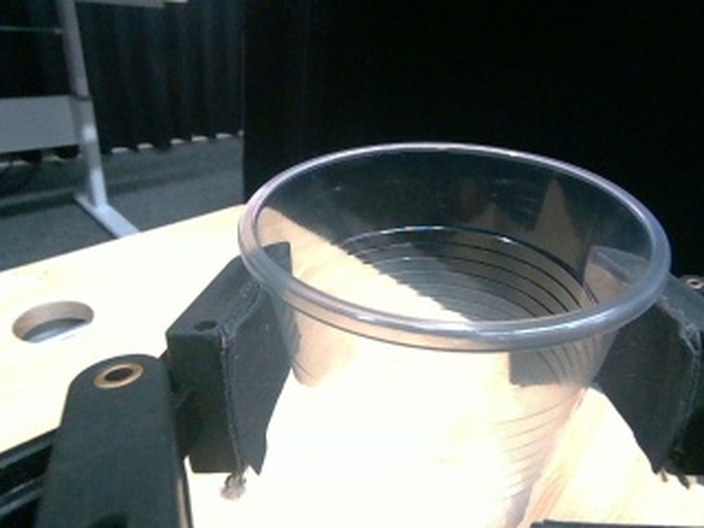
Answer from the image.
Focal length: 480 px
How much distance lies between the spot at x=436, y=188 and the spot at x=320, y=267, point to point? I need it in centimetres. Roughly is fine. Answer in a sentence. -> That's roughly 4 cm.
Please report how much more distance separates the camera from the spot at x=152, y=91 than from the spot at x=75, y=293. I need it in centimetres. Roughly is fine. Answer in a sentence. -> The spot at x=152, y=91 is 178 cm farther back.
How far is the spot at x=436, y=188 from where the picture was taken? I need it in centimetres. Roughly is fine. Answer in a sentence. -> I'd estimate 13 cm.
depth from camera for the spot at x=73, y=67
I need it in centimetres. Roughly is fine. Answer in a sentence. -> It's roughly 145 cm from the lens.
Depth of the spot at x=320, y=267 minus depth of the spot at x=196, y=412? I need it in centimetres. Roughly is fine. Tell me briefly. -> 4 cm, approximately.
